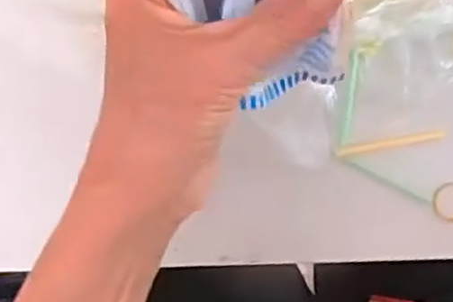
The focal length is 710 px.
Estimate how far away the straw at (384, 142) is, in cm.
38.1
